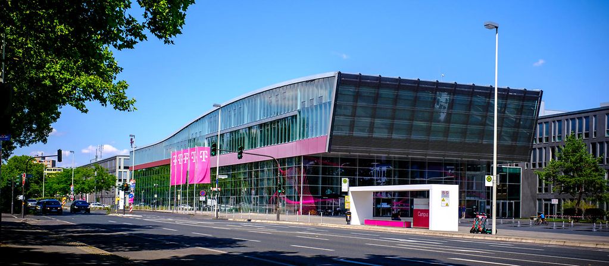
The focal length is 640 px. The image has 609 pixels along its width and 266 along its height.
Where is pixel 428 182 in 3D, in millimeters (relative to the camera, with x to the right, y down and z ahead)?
(14193, 5630, 73062)

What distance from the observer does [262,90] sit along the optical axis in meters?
78.6

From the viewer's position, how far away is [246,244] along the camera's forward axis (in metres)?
23.4

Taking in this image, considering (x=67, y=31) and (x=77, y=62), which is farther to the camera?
(x=77, y=62)

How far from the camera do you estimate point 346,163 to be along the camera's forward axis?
2756 inches

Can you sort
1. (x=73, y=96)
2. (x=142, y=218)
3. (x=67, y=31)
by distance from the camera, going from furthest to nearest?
(x=142, y=218) → (x=73, y=96) → (x=67, y=31)

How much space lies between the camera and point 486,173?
3027 inches

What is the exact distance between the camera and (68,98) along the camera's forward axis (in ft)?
95.5

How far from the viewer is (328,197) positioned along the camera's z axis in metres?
70.1

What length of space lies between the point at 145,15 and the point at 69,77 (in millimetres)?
11061

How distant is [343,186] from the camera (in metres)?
49.9

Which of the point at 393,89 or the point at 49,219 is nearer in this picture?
the point at 49,219

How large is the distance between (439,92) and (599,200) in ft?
87.8

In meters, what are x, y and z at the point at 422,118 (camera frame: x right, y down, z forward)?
(12.52, -1.54, 67.38)

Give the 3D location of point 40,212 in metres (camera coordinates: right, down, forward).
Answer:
(-29.09, 8.77, 70.31)

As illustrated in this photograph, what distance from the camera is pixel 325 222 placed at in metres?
52.7

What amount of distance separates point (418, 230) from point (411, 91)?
27.9 metres

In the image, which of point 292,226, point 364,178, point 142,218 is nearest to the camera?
point 292,226

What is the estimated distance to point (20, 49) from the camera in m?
24.8

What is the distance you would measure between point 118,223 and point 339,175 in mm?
31023

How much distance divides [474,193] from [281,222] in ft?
103

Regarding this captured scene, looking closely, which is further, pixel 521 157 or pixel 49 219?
pixel 521 157

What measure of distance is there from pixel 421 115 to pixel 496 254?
1865 inches
